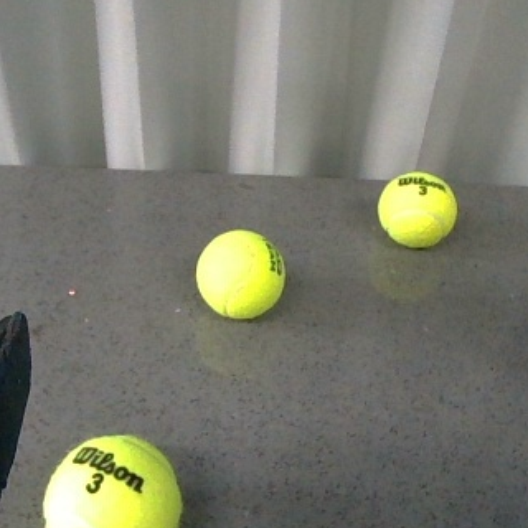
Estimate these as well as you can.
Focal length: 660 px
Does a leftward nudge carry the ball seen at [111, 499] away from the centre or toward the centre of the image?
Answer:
Away from the centre
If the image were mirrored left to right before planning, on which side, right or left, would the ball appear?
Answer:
Right
